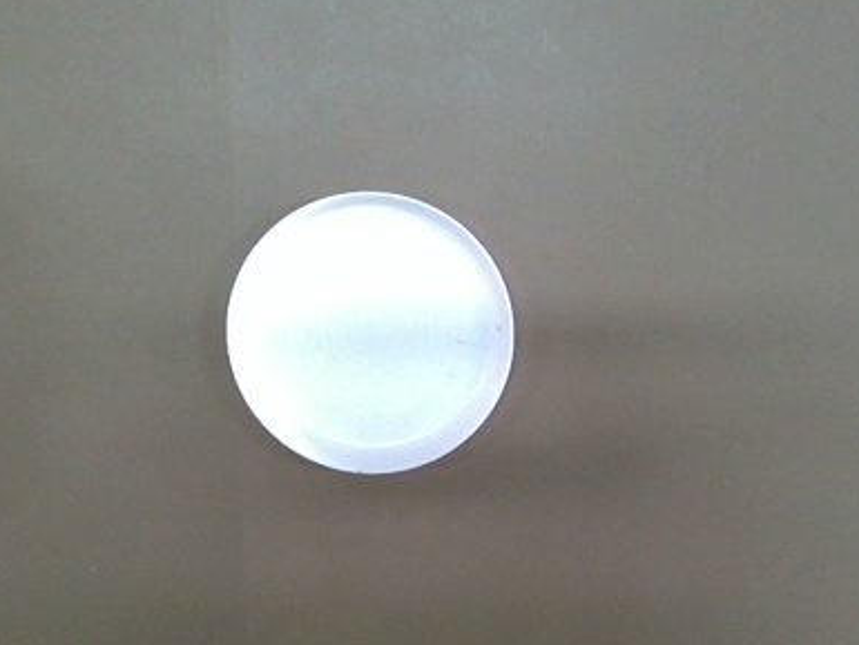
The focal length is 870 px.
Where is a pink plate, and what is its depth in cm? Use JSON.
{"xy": [369, 331], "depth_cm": 57.1}
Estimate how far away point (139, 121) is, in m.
0.542
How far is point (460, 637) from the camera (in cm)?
62.8
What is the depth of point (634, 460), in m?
0.595
